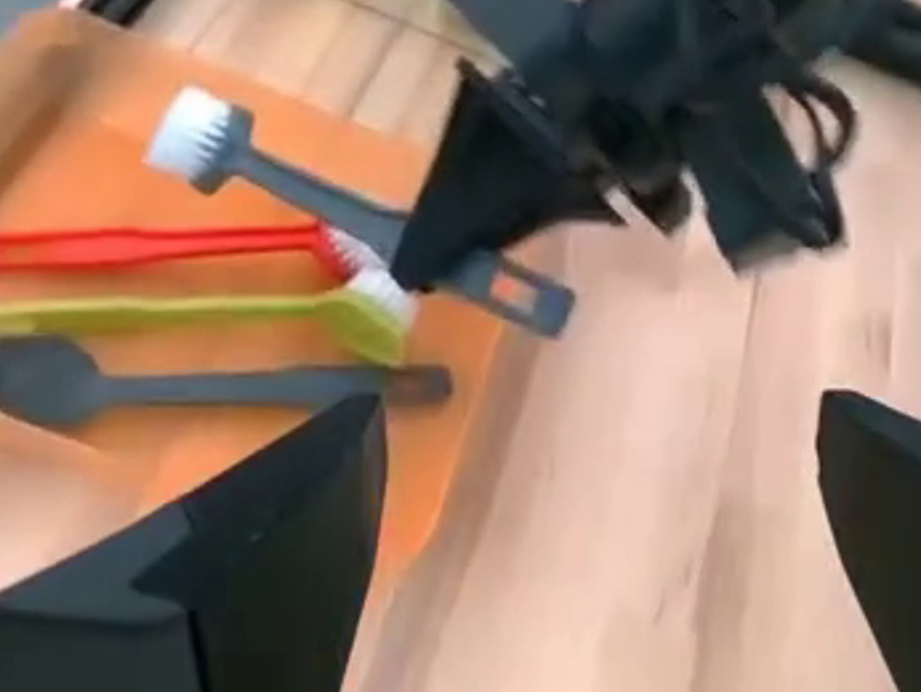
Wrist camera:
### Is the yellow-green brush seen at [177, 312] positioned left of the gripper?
Yes

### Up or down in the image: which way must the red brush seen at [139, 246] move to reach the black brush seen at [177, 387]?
Down

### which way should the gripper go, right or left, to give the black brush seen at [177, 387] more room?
Right

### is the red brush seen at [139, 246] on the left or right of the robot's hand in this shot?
Left

